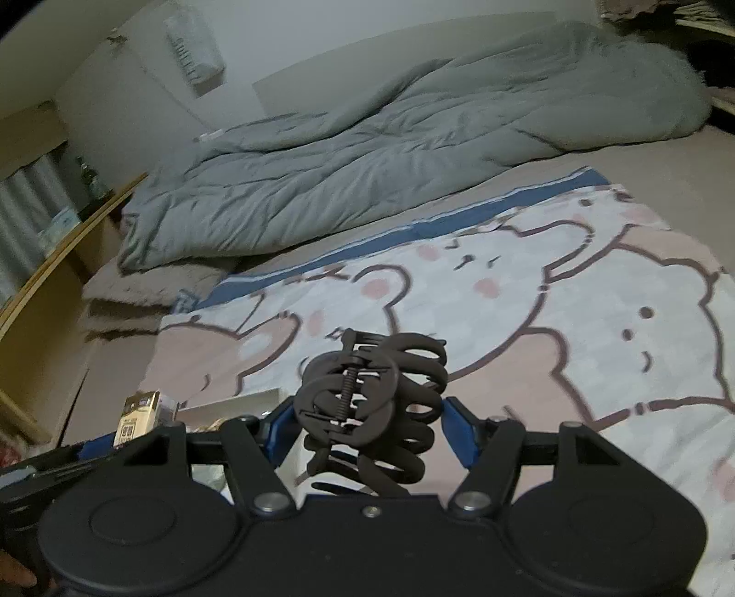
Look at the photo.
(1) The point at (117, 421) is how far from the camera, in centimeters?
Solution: 53.0
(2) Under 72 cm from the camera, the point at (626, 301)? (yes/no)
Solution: yes
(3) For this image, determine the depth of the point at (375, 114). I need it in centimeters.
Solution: 89.3
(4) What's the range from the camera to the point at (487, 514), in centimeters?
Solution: 5.2
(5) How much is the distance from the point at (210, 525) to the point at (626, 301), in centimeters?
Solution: 44.8
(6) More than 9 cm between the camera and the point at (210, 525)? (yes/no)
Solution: no
